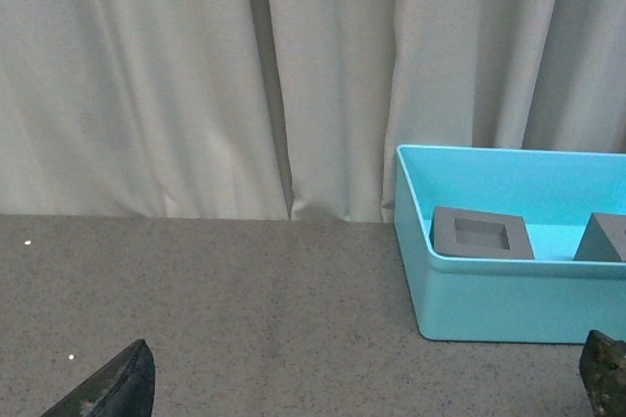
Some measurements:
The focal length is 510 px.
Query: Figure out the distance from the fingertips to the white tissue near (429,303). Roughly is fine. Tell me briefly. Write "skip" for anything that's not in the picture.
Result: skip
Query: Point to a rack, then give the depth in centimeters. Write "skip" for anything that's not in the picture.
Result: skip
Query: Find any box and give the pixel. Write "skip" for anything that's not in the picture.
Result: (517,303)
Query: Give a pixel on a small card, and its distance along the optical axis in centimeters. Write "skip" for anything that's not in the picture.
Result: skip
